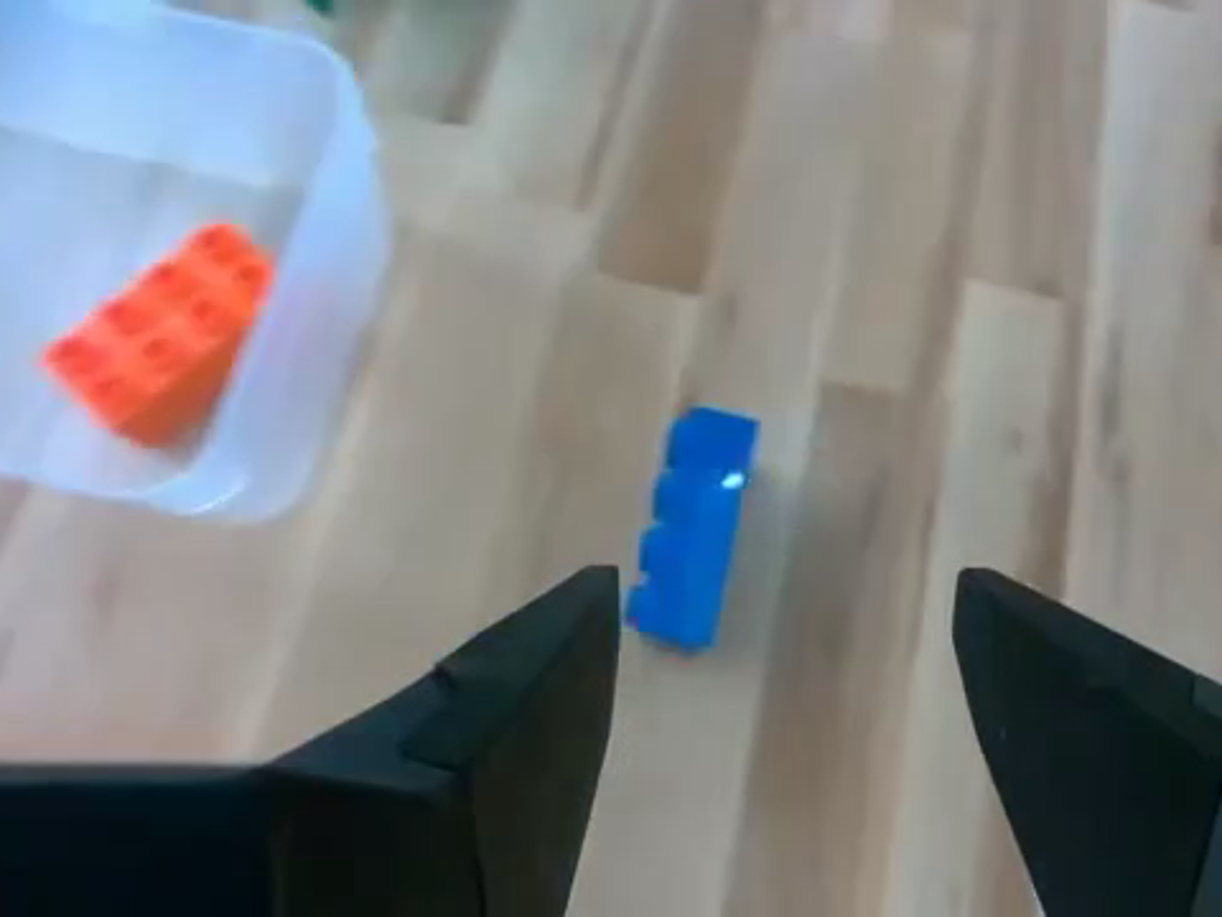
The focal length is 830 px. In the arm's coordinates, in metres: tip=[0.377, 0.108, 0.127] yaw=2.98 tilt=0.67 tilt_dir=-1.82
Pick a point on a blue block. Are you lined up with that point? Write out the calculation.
Blue block: pixel (678, 597)
Where the gripper would land if lowered straight down: (732, 683)
Gap right in the image ≈ -0.016 m
Gap up in the image ≈ 0.020 m
Image right, in the arm's axes = (cos(yaw), sin(yaw)) = (cos(2.98), sin(2.98)) = (-0.987, 0.161)
Image up, in the arm's axes = (-sin(yaw), cos(yaw)) = (-0.161, -0.987)
Move = gap right × image right + gap up × image up = -0.016 × (-0.987, 0.161) + 0.020 × (-0.161, -0.987) = (0.013, -0.022) m
New position = tip + move = (0.377, 0.108) + (0.013, -0.022) = (0.390, 0.086) m
Distance to move = √(0.013² + (-0.022)²) = 0.026 m
Lined up (within 0.02 m)? 0.026 ≥ 0.02, so no
